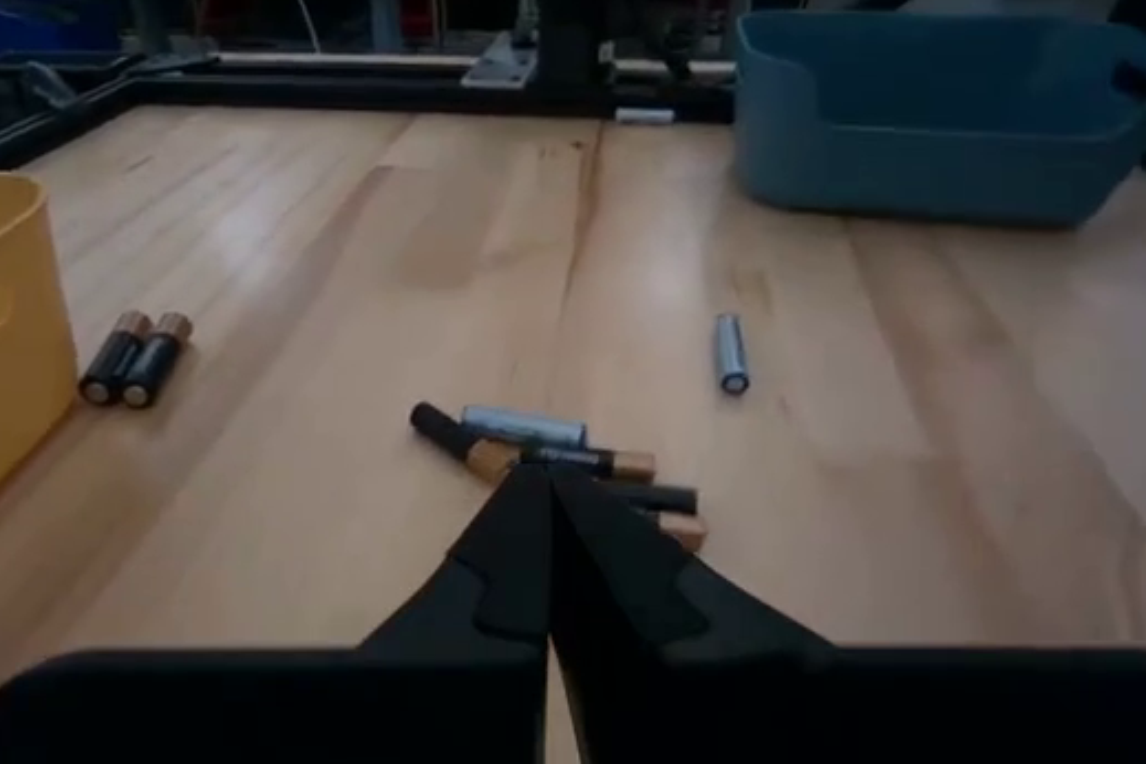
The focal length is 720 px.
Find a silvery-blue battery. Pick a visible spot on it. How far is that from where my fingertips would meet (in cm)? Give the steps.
Where the fingertips would meet: pixel (542, 498), depth ≈ 11.0 cm
Silvery-blue battery: pixel (497, 422), depth ≈ 24.3 cm
Forward = object depth - fingertip depth = 24.3 - 11.0 = 13.3 cm
Right of the fingertips ≈ -0.3 cm
Down from the fingertips ≈ -0.2 cm
Straight-line distance = √(forward² + right² + down²) = √(13.3² + (-0.3)² + (-0.2)²) = 13.3 cm
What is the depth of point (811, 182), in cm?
37.9
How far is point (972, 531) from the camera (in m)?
0.211
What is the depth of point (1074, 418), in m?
0.252
